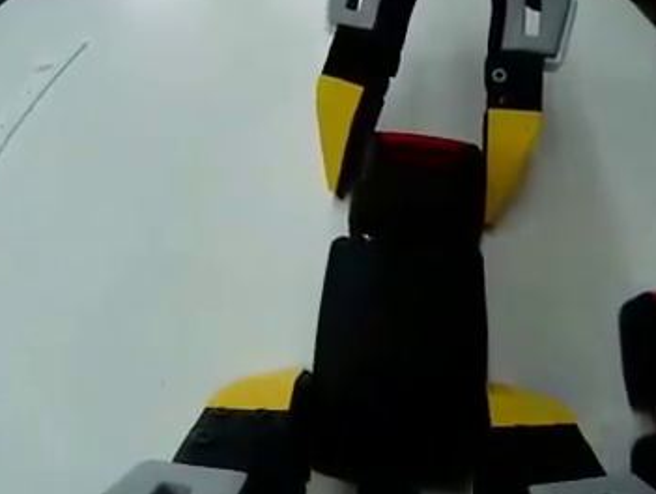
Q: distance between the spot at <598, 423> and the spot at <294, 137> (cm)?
Just about 18.7 cm.
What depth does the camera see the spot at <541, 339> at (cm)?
Close to 13.0 cm.
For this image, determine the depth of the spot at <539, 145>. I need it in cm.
The camera is 17.8 cm from the spot at <539, 145>.
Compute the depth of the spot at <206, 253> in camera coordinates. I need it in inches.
I'd estimate 6.4 in.
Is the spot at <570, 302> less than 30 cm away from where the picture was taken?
yep
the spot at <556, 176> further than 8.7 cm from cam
yep
